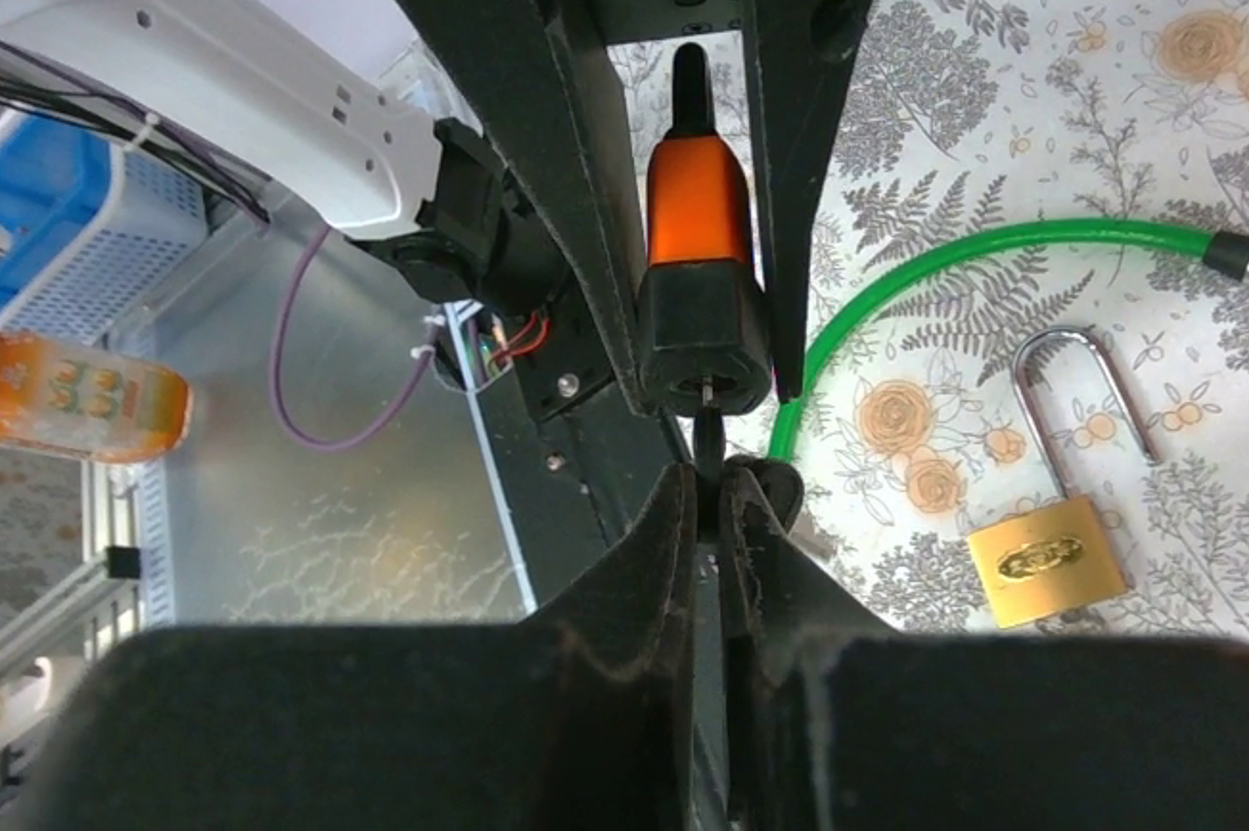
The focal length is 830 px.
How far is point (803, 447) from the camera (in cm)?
44.9
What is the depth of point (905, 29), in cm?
48.8
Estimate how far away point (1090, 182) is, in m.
0.41
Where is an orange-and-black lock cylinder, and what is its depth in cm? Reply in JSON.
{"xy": [705, 334], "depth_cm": 13.5}
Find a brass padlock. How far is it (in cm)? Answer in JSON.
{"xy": [1044, 558], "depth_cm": 36.4}
